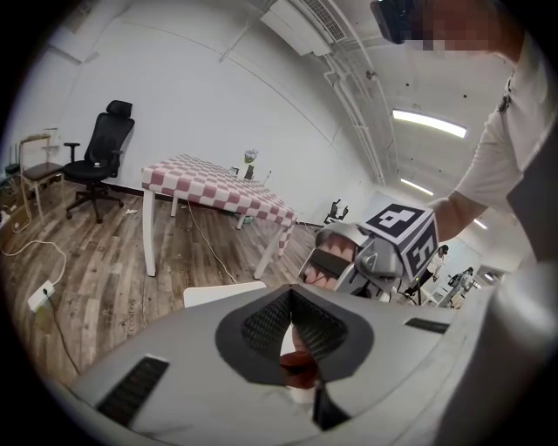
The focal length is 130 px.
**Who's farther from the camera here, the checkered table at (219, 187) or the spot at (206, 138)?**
The spot at (206, 138)

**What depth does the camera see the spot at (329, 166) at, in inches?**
112.2in

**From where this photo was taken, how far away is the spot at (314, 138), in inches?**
88.4in

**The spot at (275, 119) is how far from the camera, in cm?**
166.7cm

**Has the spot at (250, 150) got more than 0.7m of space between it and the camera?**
Yes

